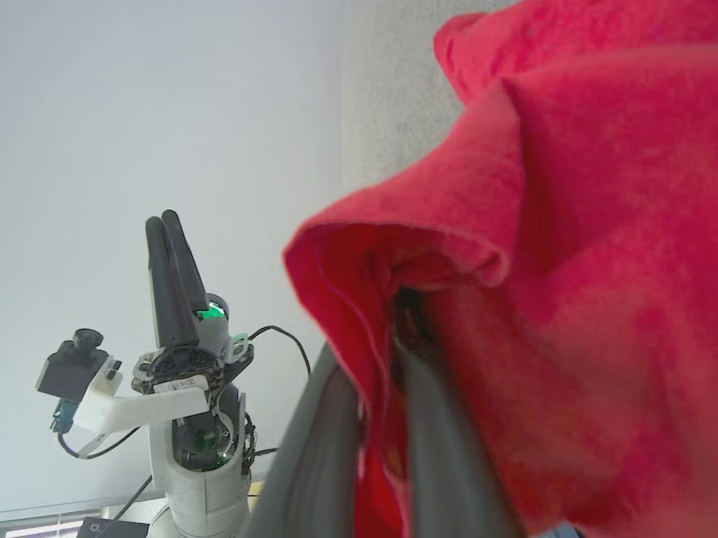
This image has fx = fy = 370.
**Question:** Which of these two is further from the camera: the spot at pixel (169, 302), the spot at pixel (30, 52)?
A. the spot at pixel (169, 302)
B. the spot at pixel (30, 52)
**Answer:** B.

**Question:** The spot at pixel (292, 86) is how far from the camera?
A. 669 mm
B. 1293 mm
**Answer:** A.

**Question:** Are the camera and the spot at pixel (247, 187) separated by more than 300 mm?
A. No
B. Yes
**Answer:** B.

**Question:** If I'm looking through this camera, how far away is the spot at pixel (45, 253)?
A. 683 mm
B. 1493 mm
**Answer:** A.

